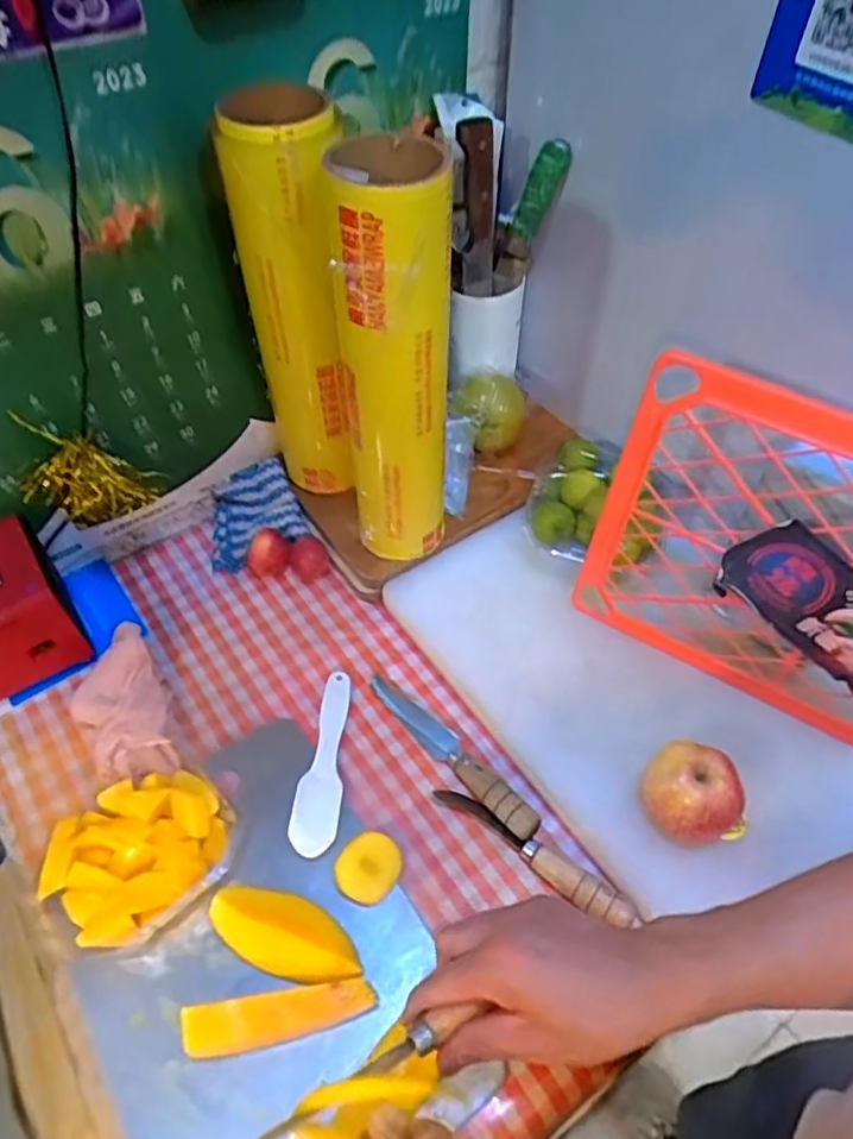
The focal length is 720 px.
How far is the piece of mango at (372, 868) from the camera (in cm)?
57.2
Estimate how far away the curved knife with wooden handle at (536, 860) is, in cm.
57.4
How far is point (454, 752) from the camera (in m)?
0.616
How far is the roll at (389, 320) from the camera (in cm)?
60.9
